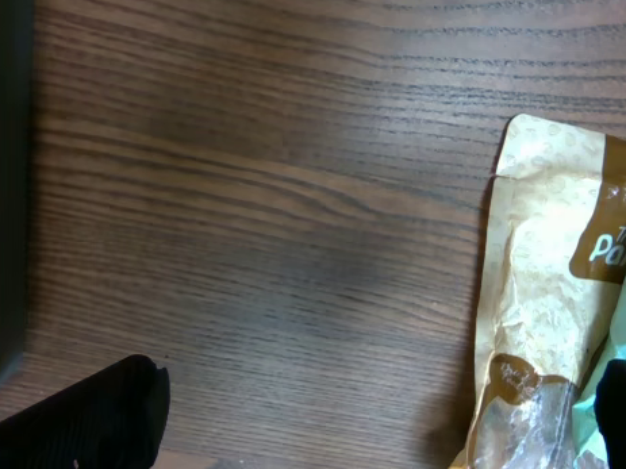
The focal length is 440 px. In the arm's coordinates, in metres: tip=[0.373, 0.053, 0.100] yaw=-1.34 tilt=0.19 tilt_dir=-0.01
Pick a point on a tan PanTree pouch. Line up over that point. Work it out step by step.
Tan PanTree pouch: pixel (578, 177)
Spot straight below the gripper: (357, 238)
Offset right in the picture: about 0.094 m
Offset up in the picture: about 0.029 m
Picture right, in the arm's axes = (cos(yaw), sin(yaw)) = (cos(-1.34), sin(-1.34)) = (0.229, -0.973)
Picture up, in the arm's axes = (-sin(yaw), cos(yaw)) = (0.973, 0.229)
Move = offset right * picture right + offset up * picture up = 0.094 * (0.229, -0.973) + 0.029 * (0.973, 0.229) = (0.050, -0.085) m
Target = tip + move = (0.373, 0.053) + (0.050, -0.085) = (0.423, -0.032) m
Distance to move = sqrt(0.050^2 + (-0.085)^2) = 0.099 m
Lined up before the move (within 0.02 m)? 0.099 >= 0.02, so no
